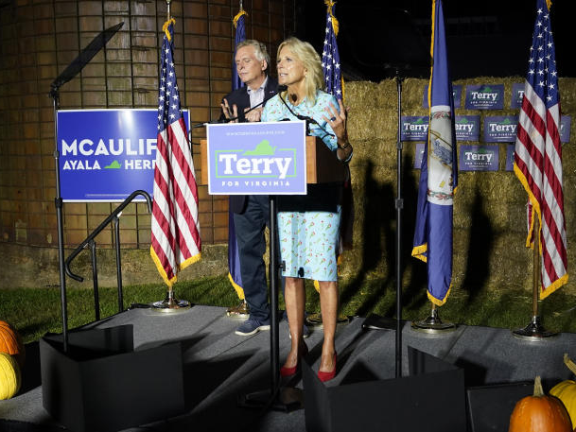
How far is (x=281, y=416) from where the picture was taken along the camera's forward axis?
3332 millimetres

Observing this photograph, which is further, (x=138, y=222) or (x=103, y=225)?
(x=138, y=222)

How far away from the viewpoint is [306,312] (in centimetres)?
583

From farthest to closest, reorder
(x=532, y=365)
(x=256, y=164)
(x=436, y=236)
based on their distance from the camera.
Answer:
(x=436, y=236) > (x=532, y=365) > (x=256, y=164)

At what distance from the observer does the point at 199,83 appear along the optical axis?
26.7 ft

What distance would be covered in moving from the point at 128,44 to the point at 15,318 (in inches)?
127

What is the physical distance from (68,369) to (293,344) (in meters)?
1.28

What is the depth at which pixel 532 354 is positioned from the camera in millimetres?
4353

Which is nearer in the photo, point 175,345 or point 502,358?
point 175,345

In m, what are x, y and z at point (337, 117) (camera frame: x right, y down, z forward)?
(0.22, -0.44, 3.19)

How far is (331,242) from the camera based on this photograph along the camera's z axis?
3704mm

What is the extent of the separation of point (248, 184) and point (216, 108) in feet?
17.4

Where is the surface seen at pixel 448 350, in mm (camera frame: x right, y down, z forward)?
(1014, 847, 4480)

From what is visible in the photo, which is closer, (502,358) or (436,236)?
(502,358)

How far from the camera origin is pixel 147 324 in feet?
17.4

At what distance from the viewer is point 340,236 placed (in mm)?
4173

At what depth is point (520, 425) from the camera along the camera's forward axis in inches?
107

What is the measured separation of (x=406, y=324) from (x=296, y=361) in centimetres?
163

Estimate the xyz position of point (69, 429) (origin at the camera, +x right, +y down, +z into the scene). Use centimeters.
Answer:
(-98, 96, 317)

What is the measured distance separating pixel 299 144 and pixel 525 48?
15445mm

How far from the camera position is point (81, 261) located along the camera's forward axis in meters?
8.22

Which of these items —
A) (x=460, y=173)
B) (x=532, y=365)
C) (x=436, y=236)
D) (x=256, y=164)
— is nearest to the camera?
(x=256, y=164)

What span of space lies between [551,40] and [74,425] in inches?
157
